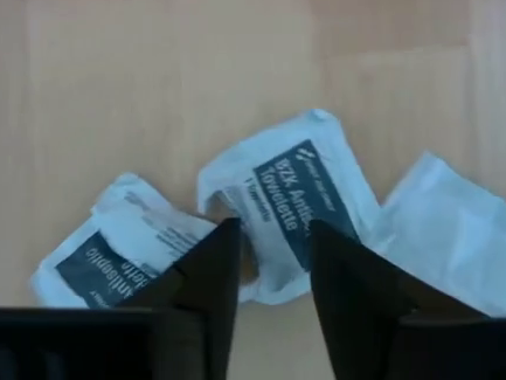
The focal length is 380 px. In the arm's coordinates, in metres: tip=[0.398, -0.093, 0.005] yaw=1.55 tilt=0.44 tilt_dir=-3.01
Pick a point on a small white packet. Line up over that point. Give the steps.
Small white packet: at (286, 179)
Going straight down, the gripper lands at: (273, 237)
Error right in the picture ~ 0.004 m
Error up in the picture ~ 0.017 m
Picture right, in the arm's axes = (cos(yaw), sin(yaw)) = (cos(1.55), sin(1.55)) = (0.021, 1.000)
Picture up, in the arm's axes = (-sin(yaw), cos(yaw)) = (-1.000, 0.021)
Move = error right * picture right + error up * picture up = 0.004 * (0.021, 1.000) + 0.017 * (-1.000, 0.021) = (-0.017, 0.004) m
Goal = tip + move = (0.398, -0.093) + (-0.017, 0.004) = (0.381, -0.089) m
Distance to move = sqrt((-0.017)**2 + 0.004**2) = 0.017 m
Lined up already (within 0.02 m)? 0.017 < 0.02, so yes
